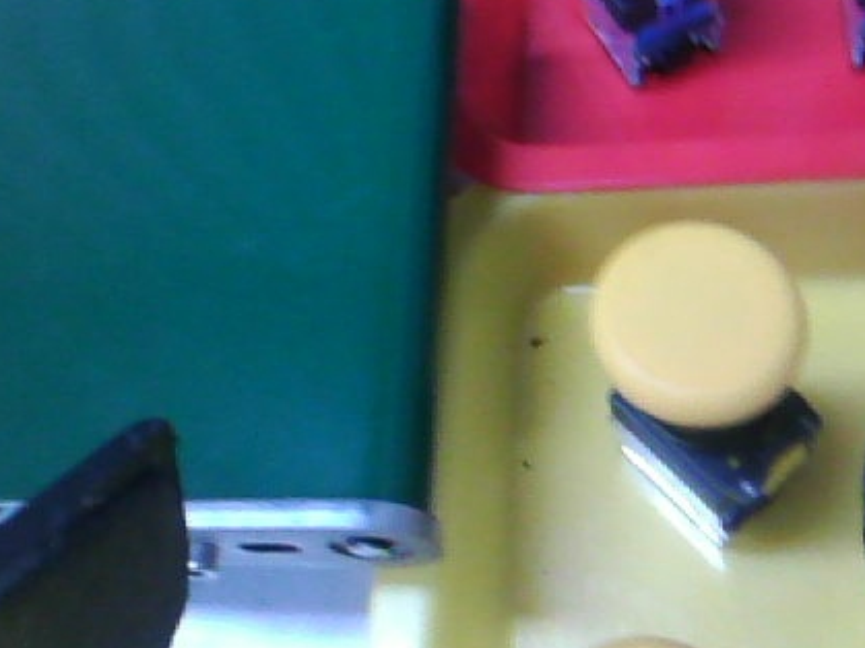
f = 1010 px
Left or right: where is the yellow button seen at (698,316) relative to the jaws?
right
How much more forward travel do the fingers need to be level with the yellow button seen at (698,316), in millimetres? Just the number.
63
